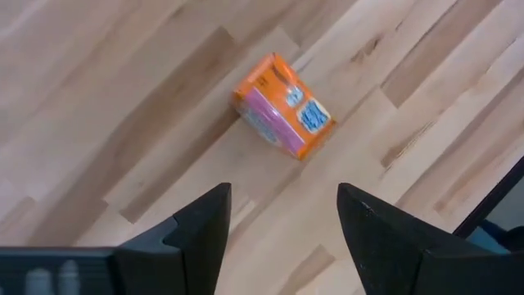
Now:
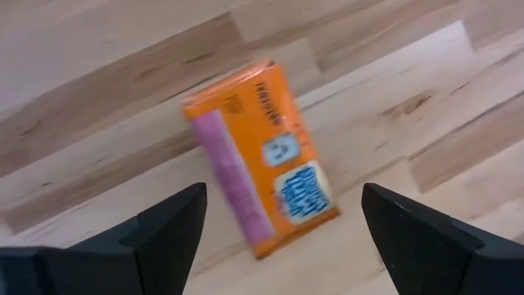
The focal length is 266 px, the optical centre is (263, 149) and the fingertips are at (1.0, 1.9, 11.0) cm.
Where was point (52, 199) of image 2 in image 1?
[147, 193]
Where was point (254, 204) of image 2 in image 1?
[289, 130]
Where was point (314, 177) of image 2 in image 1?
[315, 106]
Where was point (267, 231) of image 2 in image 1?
[301, 142]
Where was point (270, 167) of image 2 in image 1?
[291, 108]
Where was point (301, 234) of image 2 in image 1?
[320, 138]
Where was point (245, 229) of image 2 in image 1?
[288, 146]
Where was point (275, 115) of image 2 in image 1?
[285, 80]
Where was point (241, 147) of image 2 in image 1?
[273, 102]
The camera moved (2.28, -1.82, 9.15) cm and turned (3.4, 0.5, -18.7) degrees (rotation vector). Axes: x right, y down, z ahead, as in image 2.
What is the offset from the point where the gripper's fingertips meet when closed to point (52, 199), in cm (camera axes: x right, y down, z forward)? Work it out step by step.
Same point in image 1: (147, 193)
Lens distortion: small
Corrected for the turn = (147, 193) rotated by (-3.4, -0.5, 18.7) degrees = (133, 169)
Disparity in x = 133 - 52 = 81 px
Pixels from centre = 133 - 263 = -130 px
Depth = (focal length * move right - pixels from centre * move ahead) / disparity = (266 * 2.28 - (-130) * 9.15) / 81 = (606.48 - (-1189.5)) / 81 = 1795.98 / 81 = 22.2 cm
Right of the camera ~ -17.9 cm
Down from the camera ~ 4.2 cm
Offset = (right, down, depth) - fingertips = (-17.9, 4.2, 22.2) - (1.0, 1.9, 11.0) = (-18.9, 2.3, 11.2) cm
Would closing now pinch that exact spot? no
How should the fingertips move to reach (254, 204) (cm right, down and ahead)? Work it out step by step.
Same point in image 1: (289, 130)
Lens distortion: small
Corrected for the turn = (289, 130) rotated by (-3.4, -0.5, 18.7) degrees = (289, 154)
Disparity in y = 154 - 204 = -50 px
Pixels from centre = 154 - 149 = 5 px
Depth = (focal length * move down - pixels from centre * move ahead) / disparity = (266 * (-1.82) - 5 * 9.15) / (-50) = (-484.12 - 45.75) / (-50) = -529.87 / (-50) = 10.6 cm
Right of the camera = (x - centre x) * depth / focal length = (254 - 263) * 10.6 / 266 = -0.4 cm
Down from the camera = (y - centre y) * depth / focal length = (204 - 149) * 10.6 / 266 = 2.2 cm
Offset = (right, down, depth) - fingertips = (-0.4, 2.2, 10.6) - (1.0, 1.9, 11.0) = (-1.4, 0.3, -0.4) cm
Would closing now pinch that exact spot? yes
